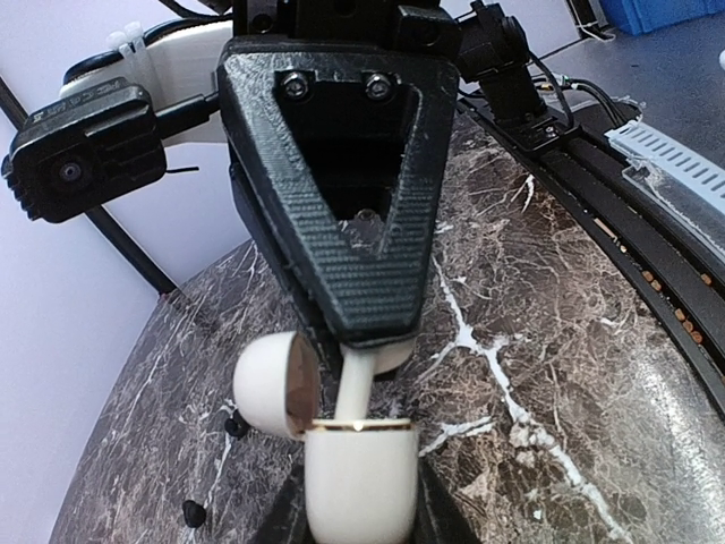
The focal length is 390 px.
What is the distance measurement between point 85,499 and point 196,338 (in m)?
0.28

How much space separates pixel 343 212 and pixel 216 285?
53.5cm

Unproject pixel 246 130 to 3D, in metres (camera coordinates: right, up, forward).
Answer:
(-0.024, 0.032, 0.082)

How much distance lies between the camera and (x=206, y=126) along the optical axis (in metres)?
0.12

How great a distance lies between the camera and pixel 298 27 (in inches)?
3.62

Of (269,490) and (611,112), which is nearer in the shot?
(269,490)

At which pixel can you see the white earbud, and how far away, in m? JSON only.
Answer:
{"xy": [355, 387], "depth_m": 0.069}

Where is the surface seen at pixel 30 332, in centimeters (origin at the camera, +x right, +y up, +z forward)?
(-54.7, -10.0, 49.4)

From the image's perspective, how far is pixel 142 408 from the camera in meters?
0.45

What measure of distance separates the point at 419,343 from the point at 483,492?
4.75 inches

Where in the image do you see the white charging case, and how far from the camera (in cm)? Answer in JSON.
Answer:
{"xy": [360, 483], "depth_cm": 5.9}

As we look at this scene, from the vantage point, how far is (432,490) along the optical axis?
0.07m

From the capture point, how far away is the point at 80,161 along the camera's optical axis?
3.75 inches

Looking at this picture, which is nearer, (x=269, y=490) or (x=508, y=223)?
(x=269, y=490)

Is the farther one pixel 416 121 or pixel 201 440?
pixel 201 440

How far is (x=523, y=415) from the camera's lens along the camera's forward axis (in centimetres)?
18.4

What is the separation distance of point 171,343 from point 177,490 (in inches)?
11.54

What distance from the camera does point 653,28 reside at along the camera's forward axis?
39.0 cm

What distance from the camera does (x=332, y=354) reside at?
8.1cm
